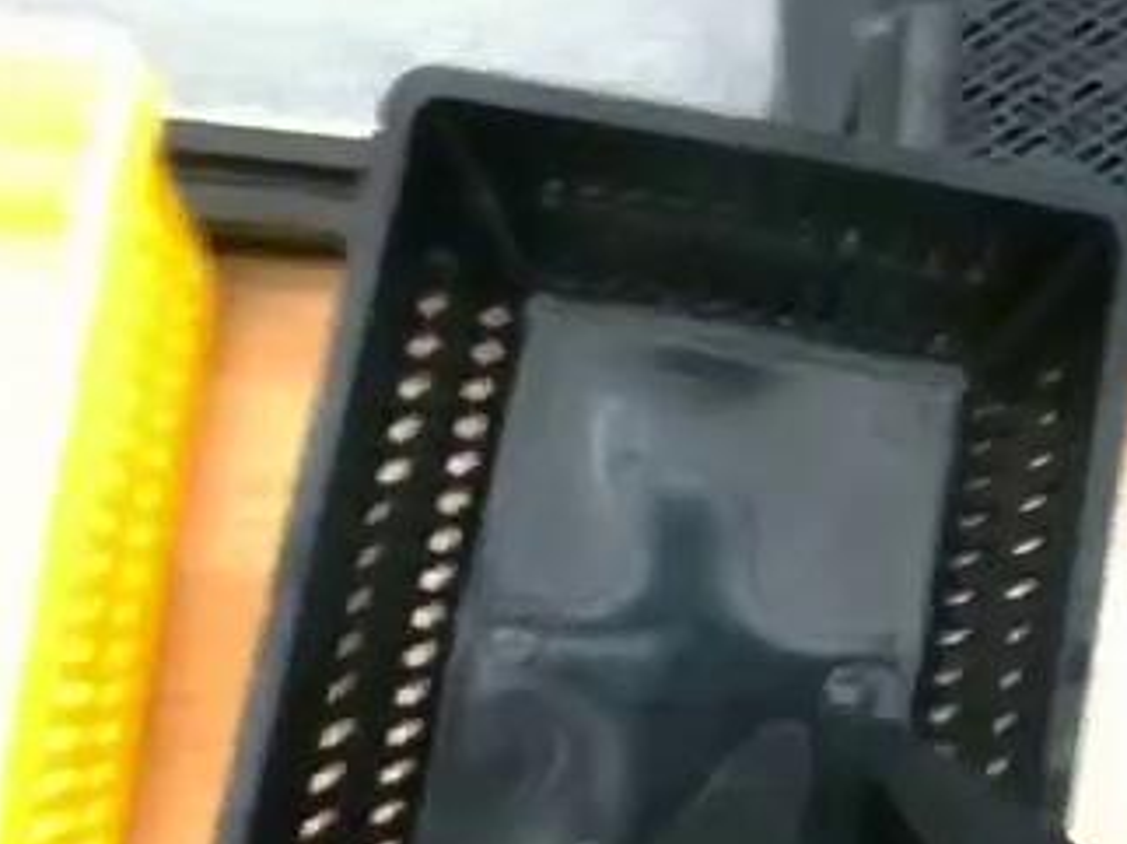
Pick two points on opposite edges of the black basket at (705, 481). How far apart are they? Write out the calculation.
True size ≈ 11.2 cm
Opposite edges: (294, 519), (1085, 669)
Apparent size = sqrt((1085 - 294)^2 + (669 - 519)^2) = 805 px
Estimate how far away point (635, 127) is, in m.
0.163
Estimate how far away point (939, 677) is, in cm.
19.5
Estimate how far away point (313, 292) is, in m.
0.222
